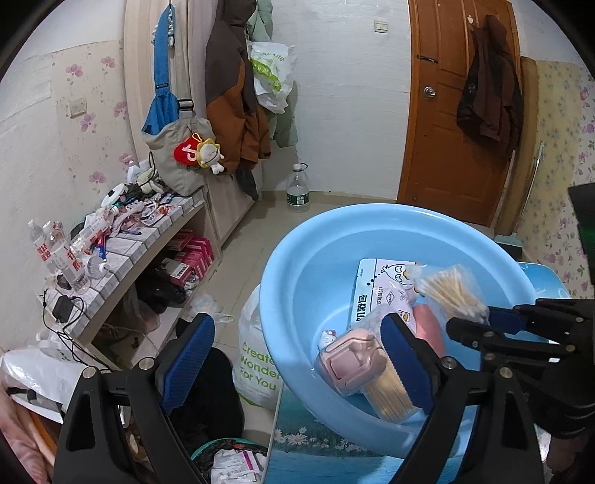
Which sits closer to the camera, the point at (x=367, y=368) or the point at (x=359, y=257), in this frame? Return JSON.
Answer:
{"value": "point at (x=367, y=368)"}
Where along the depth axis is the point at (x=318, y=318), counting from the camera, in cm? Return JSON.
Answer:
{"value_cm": 23.0}
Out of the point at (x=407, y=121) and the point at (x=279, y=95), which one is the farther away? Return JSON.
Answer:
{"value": "point at (x=407, y=121)"}
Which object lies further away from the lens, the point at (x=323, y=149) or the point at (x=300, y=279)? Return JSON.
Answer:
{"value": "point at (x=323, y=149)"}
